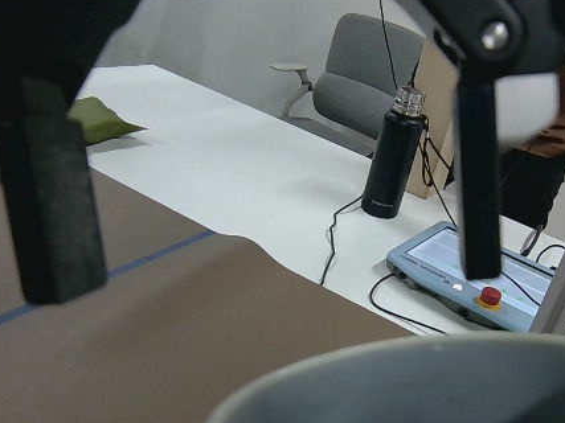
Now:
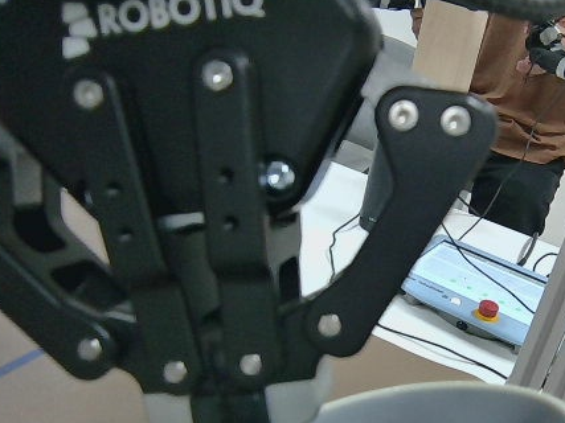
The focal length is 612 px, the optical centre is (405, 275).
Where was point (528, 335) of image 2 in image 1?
[537, 317]
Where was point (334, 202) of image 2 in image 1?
[334, 184]
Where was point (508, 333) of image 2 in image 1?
[510, 322]
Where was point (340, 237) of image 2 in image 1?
[342, 218]
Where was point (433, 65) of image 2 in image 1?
hidden
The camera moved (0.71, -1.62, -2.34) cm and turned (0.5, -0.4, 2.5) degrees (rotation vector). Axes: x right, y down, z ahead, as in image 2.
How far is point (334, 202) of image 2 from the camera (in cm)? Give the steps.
In image 1: (334, 184)
Lens distortion: small
Without the rotation = (334, 184) rotated by (-0.5, 0.4, -2.5) degrees = (335, 193)
Disparity in y = 193 - 202 = -9 px, too small to triangulate
Depth by eye ≈ 120.9 cm
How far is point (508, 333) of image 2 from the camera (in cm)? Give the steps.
In image 1: (510, 322)
Lens distortion: small
Without the rotation = (510, 322) rotated by (-0.5, 0.4, -2.5) degrees = (517, 323)
Disparity in y = 323 - 333 = -10 px
Pixels from centre = 323 - 275 = 48 px
Depth = (focal length × move down - pixels from centre × move ahead) / disparity = (612 × (-1.62) - 48 × (-2.34)) / (-10) = (-991.44 - (-112.32)) / (-10) = -879.12 / (-10) = 87.9 cm
